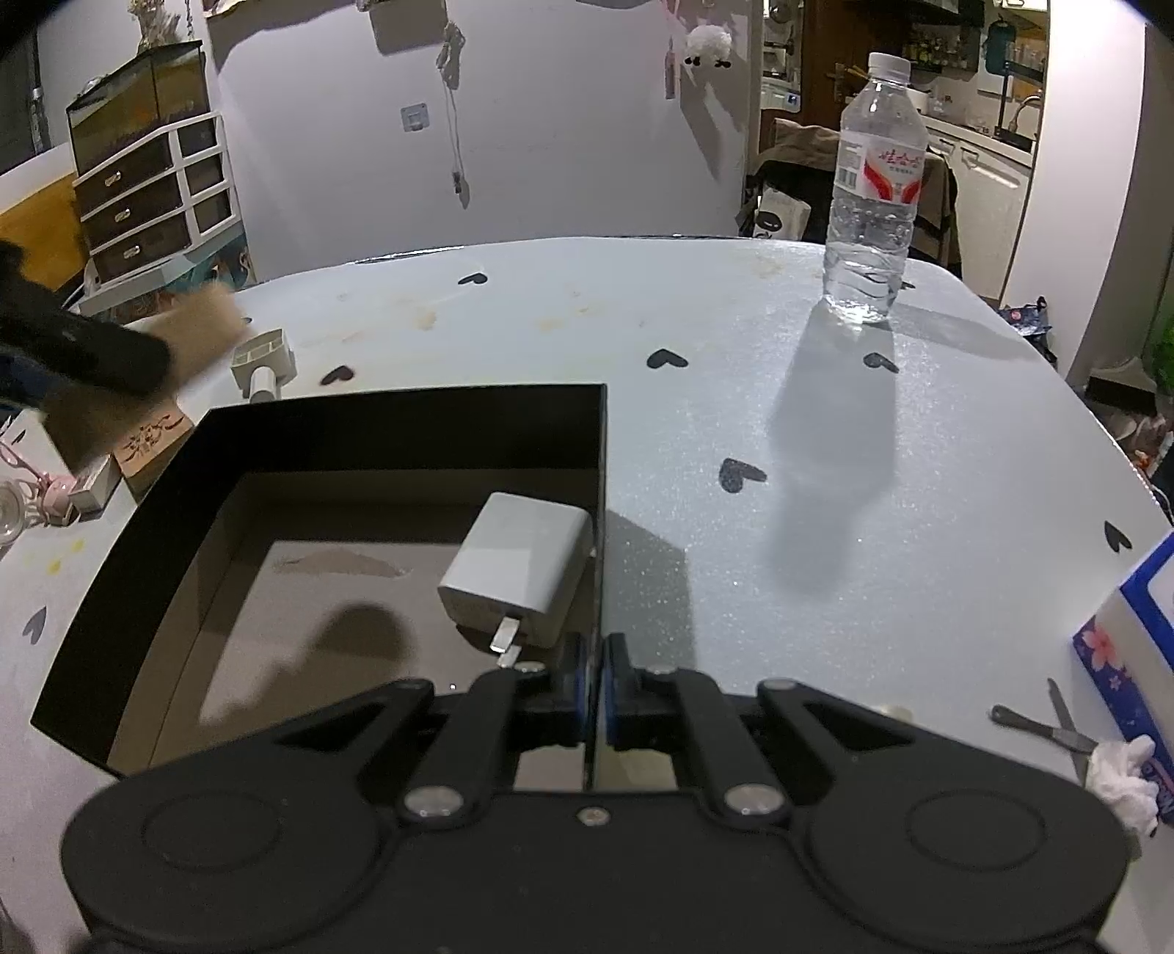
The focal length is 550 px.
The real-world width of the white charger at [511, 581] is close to five centimetres.
